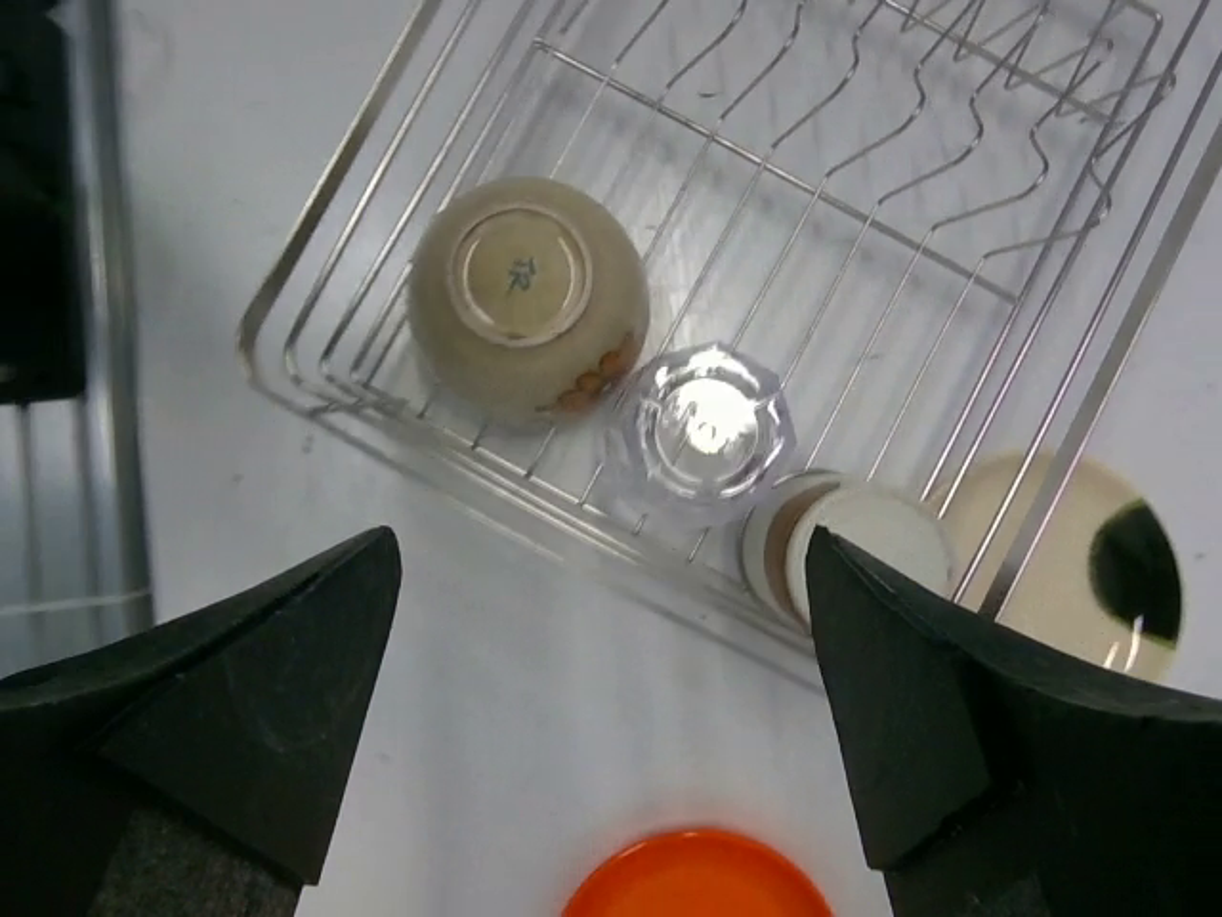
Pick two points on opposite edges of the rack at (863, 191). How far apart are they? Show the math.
True size ≈ 41.4 cm
Edge pixels: (366, 98), (1100, 359)
Size in the image = sqrt((1100 - 366)^2 + (359 - 98)^2) = 779 px
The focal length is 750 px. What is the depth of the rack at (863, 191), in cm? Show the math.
Distance from the camera = focal length * true size / size in the image = 750 * 41.4 / 779 = 39.9 cm
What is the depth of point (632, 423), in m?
0.28
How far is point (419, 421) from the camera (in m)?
0.39
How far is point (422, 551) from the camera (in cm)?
38.5
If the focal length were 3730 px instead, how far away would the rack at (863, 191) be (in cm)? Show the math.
Distance from the camera = focal length * true size / size in the image = 3730 * 41.4 / 779 = 198.2 cm
